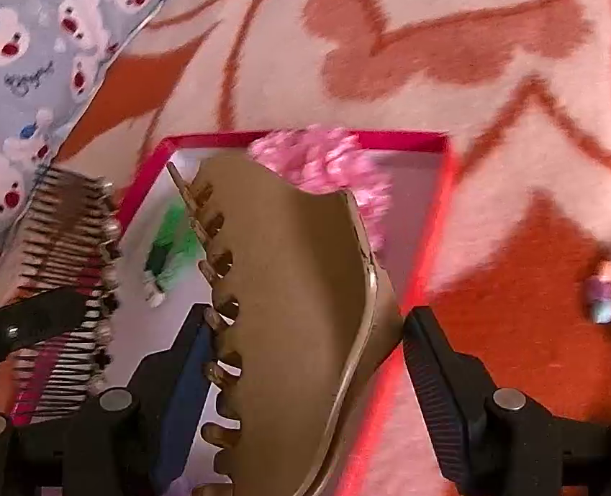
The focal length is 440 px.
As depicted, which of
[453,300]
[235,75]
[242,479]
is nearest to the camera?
[242,479]

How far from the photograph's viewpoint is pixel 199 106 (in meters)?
0.358

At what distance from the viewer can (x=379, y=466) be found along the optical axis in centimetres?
17.1

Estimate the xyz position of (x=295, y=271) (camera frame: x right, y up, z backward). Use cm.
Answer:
(-0.2, -0.6, -10.9)

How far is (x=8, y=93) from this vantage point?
354 millimetres

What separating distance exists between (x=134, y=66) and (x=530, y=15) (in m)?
0.406

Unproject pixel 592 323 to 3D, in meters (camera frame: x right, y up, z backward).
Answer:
(0.128, -0.037, -0.167)

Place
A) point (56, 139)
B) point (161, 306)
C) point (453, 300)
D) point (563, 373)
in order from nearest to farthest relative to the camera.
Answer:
1. point (563, 373)
2. point (453, 300)
3. point (161, 306)
4. point (56, 139)

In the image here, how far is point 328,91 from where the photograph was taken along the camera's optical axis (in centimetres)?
29.3

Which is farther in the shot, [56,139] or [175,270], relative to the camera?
[56,139]

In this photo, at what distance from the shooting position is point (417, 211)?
0.706ft

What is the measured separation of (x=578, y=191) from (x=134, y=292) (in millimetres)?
271

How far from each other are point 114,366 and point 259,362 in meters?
0.188

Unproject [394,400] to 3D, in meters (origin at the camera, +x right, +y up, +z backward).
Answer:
(0.038, -0.066, -0.182)

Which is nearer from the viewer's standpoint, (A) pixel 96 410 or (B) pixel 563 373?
(A) pixel 96 410

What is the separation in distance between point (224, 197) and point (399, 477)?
5.27 inches

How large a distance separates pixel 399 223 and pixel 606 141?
129 mm

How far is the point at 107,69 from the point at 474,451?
54.2 cm

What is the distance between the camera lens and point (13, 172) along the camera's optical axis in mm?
382

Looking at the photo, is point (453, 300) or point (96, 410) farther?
point (453, 300)

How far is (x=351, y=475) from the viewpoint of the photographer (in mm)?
145

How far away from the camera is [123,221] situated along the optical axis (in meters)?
0.296

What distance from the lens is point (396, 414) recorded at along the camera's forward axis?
0.591 ft
